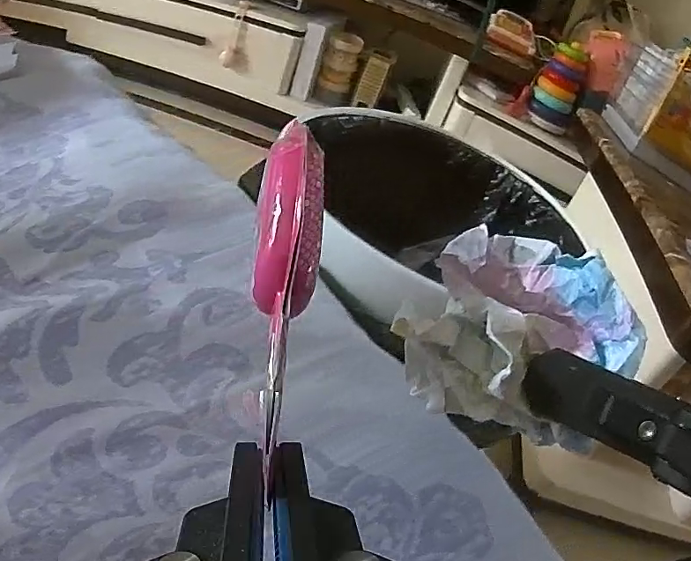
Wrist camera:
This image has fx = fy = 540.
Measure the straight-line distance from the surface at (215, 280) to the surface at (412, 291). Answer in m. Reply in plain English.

Just about 0.077 metres.

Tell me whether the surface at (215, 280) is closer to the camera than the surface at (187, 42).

yes

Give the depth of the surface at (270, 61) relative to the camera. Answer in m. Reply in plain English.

It's 1.258 metres away.

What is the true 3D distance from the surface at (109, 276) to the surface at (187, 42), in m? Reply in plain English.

It comes to 1.267 metres.

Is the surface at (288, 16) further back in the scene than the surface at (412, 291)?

yes

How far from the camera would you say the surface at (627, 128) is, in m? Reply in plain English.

It's roughly 0.896 metres from the lens.

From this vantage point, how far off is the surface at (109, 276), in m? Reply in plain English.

0.190 metres or so.

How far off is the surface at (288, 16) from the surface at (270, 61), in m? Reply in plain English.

Around 0.128 metres.

